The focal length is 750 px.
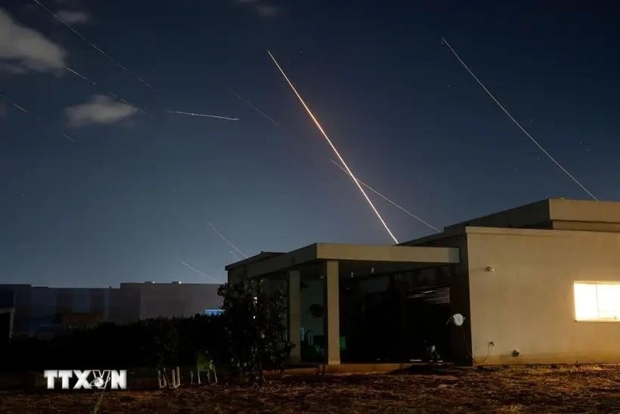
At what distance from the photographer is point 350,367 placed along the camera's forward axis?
18750 mm

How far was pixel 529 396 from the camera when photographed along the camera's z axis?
13.6 m

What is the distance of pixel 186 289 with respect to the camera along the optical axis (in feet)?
165

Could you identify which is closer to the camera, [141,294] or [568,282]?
[568,282]

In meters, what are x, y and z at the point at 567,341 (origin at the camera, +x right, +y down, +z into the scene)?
(6.81, 3.55, 19.92)

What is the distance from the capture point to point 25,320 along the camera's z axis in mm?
45938

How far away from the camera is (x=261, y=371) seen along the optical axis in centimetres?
1619

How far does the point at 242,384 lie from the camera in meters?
16.4

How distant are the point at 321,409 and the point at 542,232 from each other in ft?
34.2

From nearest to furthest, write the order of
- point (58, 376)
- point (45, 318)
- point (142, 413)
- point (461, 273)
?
point (142, 413) → point (58, 376) → point (461, 273) → point (45, 318)

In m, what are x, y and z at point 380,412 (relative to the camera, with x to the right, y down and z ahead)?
(1.11, 3.22, 11.79)

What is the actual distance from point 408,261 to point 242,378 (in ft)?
18.2

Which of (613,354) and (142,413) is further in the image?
(613,354)

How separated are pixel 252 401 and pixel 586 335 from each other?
10708 mm

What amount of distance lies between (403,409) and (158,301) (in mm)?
39178

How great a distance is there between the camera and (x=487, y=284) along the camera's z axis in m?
19.6

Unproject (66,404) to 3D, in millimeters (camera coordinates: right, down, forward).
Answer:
(-4250, 3439, 13148)

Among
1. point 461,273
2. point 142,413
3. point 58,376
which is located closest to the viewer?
point 142,413

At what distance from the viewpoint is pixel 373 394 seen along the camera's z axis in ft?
46.6

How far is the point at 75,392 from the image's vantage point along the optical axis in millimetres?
15000

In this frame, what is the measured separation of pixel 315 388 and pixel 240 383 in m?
2.15

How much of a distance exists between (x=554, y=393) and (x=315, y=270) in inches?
363

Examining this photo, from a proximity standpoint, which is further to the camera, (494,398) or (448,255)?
(448,255)
